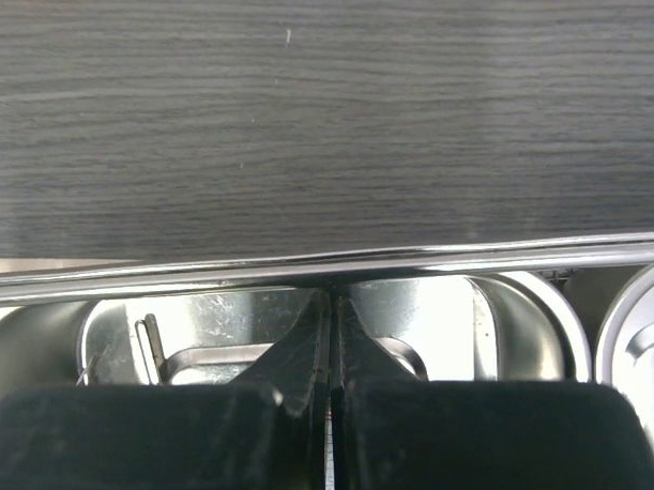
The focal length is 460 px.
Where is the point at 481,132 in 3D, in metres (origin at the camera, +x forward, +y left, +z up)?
(0.156, -0.053, 0.038)

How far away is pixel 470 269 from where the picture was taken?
96mm

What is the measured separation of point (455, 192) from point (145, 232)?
0.359 feet

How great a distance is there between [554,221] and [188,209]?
12.7 cm

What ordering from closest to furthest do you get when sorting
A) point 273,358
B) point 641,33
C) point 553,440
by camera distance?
1. point 553,440
2. point 273,358
3. point 641,33

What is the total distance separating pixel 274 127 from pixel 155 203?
0.049 m

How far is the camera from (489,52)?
15.4cm

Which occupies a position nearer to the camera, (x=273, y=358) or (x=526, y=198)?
(x=273, y=358)

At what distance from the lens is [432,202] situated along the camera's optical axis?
0.159 meters

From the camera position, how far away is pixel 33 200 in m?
0.166

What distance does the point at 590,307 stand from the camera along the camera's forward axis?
0.371 ft

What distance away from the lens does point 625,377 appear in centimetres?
15.2

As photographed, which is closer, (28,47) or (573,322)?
(573,322)

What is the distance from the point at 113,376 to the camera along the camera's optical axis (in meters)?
0.160

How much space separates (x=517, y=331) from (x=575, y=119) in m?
0.076

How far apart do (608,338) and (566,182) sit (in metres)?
0.066

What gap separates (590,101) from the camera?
15.4cm

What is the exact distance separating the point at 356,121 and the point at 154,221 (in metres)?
0.079

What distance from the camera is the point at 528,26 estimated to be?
0.153m

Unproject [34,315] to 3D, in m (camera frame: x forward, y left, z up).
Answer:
(0.136, 0.085, -0.021)

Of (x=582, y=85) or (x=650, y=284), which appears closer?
(x=650, y=284)

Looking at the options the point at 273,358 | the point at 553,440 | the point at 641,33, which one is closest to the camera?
the point at 553,440

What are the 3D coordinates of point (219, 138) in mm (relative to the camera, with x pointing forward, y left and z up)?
(161, 37, 37)
